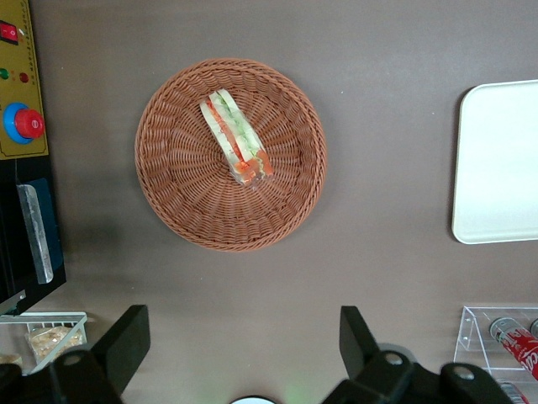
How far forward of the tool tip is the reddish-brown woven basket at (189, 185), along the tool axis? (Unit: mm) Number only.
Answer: 396
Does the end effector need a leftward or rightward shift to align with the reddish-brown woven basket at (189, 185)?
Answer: left
